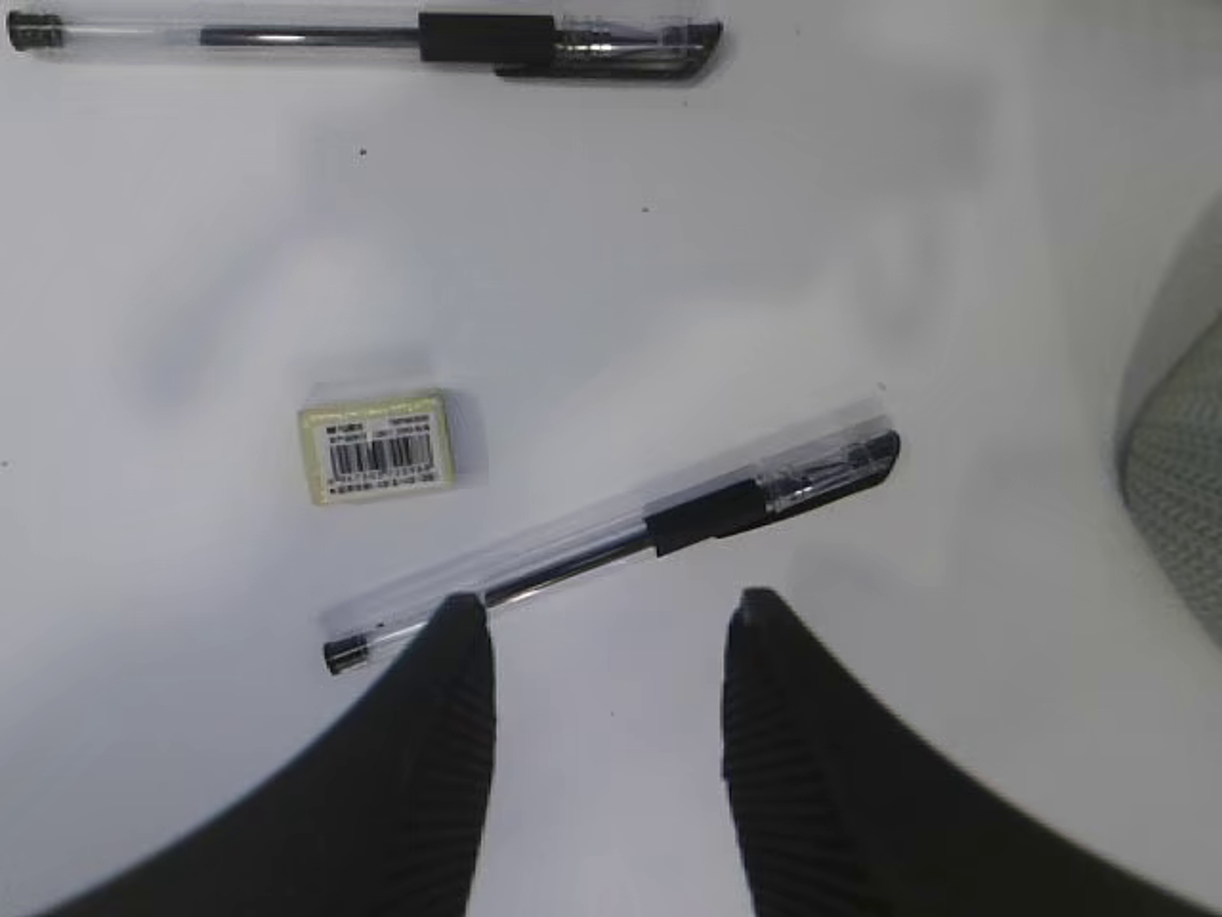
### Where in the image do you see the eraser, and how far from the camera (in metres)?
x=377, y=444, 0.212 meters

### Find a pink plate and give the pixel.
There isn't a pink plate in this view.

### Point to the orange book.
I don't see the orange book anywhere in the frame.

